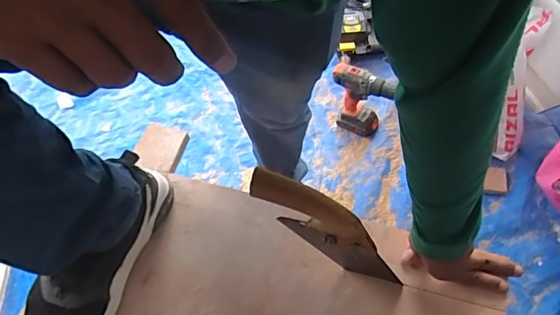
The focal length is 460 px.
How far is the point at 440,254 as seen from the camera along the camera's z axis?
50.8 centimetres

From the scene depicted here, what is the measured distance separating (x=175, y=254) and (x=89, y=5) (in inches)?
20.93

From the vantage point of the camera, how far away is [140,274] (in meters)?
0.68

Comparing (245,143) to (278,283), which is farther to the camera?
(245,143)

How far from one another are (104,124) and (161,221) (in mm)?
918

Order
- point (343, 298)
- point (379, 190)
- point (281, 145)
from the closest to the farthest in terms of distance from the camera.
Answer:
point (343, 298)
point (281, 145)
point (379, 190)

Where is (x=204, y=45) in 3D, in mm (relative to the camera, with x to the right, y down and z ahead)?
(-41, -63, 260)

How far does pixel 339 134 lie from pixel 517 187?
0.54 meters

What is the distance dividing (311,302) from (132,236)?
255 mm

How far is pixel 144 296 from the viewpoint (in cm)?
66.9

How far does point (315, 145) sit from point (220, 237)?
721 millimetres

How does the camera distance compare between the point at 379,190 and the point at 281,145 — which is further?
the point at 379,190

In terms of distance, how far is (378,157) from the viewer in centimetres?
129.8

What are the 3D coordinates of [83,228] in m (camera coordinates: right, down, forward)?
(-0.216, 0.078, 0.547)

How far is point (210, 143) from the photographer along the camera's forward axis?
1420 millimetres

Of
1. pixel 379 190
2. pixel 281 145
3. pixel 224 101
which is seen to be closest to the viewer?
pixel 281 145

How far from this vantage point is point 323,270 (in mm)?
652

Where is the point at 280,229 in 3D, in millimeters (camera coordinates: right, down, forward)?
(3, 106, 683)

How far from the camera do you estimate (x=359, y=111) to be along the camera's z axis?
1314 millimetres

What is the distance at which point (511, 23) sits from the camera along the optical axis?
0.24 meters

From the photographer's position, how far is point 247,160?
1353mm

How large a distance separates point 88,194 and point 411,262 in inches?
16.60

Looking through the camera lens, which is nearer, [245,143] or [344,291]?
[344,291]
